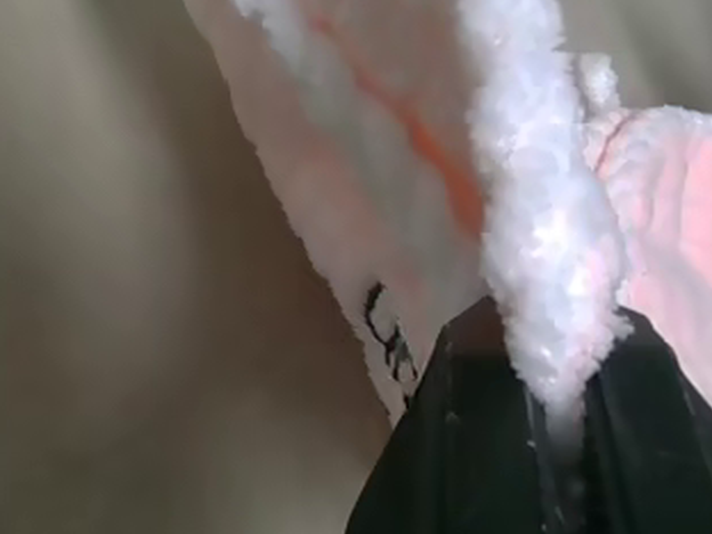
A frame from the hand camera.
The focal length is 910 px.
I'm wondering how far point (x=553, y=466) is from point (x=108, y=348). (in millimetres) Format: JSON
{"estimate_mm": 91}
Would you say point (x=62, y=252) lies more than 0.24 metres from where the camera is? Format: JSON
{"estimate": false}
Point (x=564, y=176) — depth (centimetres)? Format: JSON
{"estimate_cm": 7.5}
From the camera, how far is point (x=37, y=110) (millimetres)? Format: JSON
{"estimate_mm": 150}
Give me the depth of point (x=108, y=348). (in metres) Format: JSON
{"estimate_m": 0.144}
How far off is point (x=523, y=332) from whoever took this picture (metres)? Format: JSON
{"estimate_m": 0.071}
